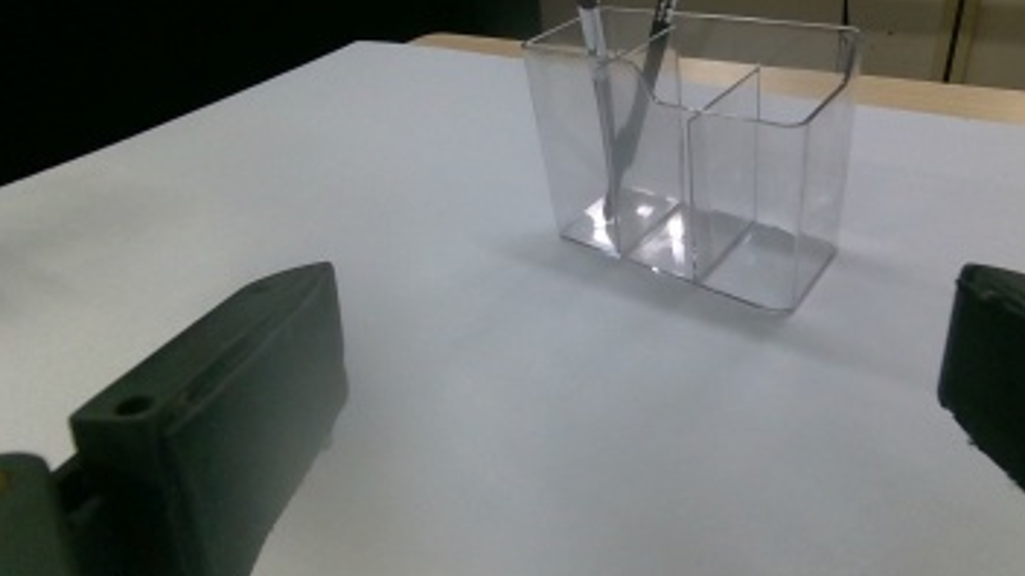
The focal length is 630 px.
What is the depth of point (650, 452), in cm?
21.3
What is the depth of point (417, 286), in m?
0.307
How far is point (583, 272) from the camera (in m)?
0.300
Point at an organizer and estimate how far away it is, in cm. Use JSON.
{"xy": [694, 123], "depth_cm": 23.3}
